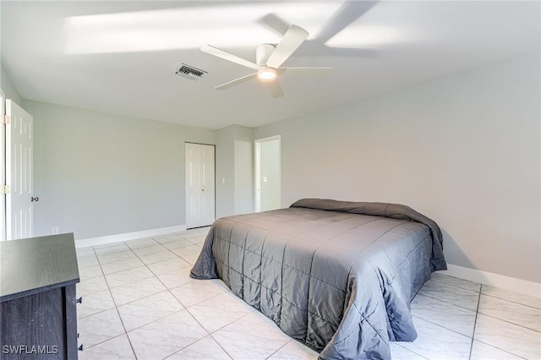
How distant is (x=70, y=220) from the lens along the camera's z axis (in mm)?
3670

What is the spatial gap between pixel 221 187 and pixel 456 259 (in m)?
4.30

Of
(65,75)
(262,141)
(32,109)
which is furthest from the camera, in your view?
(262,141)

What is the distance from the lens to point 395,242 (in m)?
1.80

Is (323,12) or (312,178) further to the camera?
(312,178)

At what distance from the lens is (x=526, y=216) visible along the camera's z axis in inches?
85.8

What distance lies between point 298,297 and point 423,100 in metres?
2.73

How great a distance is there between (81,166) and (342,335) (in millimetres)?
4466

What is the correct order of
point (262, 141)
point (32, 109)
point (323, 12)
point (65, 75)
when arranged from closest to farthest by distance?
point (323, 12) → point (65, 75) → point (32, 109) → point (262, 141)

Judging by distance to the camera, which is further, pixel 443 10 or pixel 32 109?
pixel 32 109

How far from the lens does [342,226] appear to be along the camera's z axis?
2.16 meters

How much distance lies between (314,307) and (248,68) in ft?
7.44

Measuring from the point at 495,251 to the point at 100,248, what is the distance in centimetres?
524

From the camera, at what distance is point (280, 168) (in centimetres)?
462

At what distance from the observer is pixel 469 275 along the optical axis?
8.14 ft

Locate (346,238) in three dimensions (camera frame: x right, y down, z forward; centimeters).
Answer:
(58, 45, 175)

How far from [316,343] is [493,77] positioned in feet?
9.98

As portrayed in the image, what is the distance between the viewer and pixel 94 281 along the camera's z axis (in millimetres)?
2492

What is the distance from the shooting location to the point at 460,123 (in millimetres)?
2537

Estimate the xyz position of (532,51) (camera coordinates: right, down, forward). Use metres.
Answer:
(2.46, -1.20, 2.13)

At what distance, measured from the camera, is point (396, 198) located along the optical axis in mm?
3004

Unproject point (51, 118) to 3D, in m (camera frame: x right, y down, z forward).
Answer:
(-3.38, -0.95, 3.52)

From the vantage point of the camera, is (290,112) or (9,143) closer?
(9,143)
